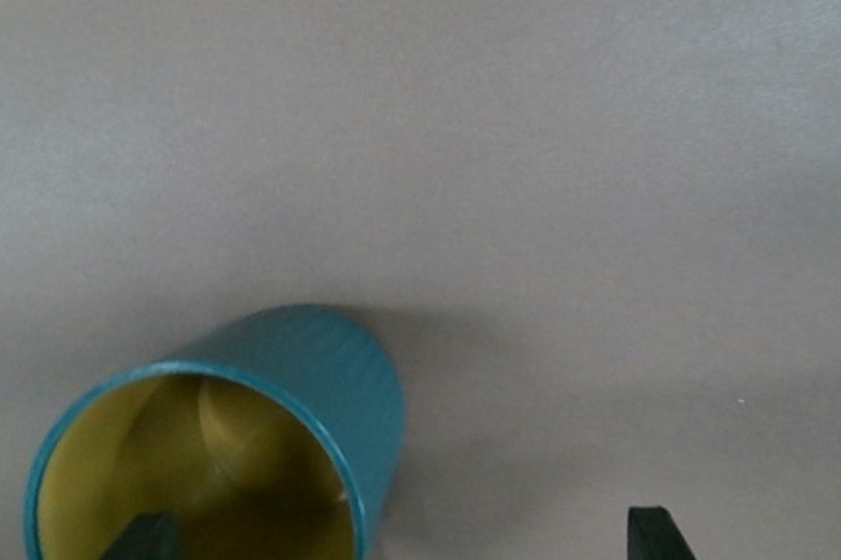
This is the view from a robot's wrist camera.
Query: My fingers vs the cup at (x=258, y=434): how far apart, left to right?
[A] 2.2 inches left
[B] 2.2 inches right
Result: A
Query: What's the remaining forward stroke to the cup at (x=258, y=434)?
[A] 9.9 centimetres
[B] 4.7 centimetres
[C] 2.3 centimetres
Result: A
